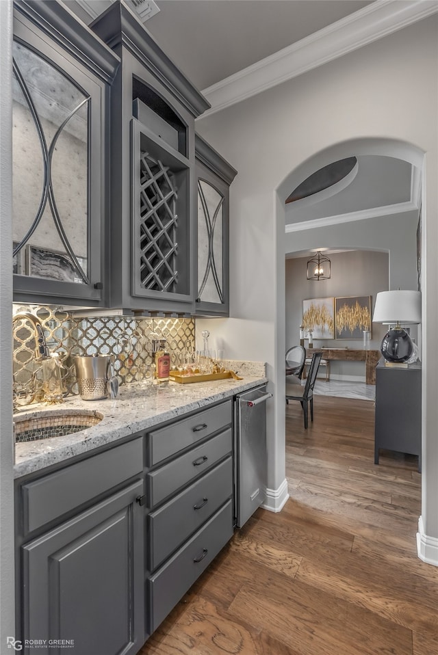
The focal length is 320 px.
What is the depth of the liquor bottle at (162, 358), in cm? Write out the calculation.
Endpoints: (159, 339), (164, 381)
True size ≈ 28.4 cm
Apparent size = √((164 − 159)² + (381 − 339)²) = 42 px
Distance from the camera = focal length × true size ÷ apparent size = 320 × 28.4 ÷ 42 = 216.4 cm
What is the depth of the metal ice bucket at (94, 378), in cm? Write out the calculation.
Endpoints: (94, 356), (94, 400)
True size ≈ 21.4 cm
Apparent size = 400 − 356 = 44 px
Distance from the camera = focal length × true size ÷ apparent size = 320 × 21.4 ÷ 44 = 155.6 cm
